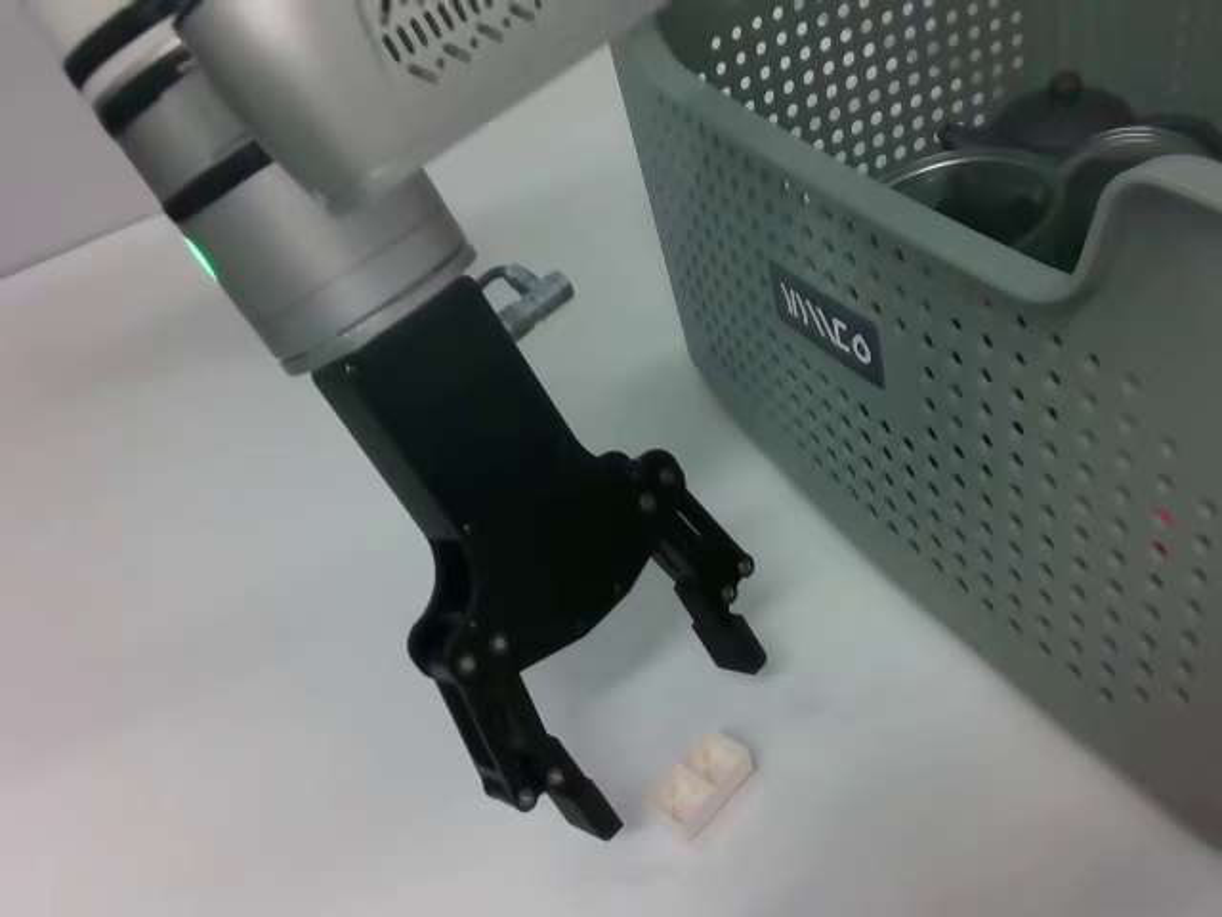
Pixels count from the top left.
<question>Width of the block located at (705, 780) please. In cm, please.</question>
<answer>1.8 centimeters.</answer>
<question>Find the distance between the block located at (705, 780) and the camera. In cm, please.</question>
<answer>34.2 centimeters.</answer>
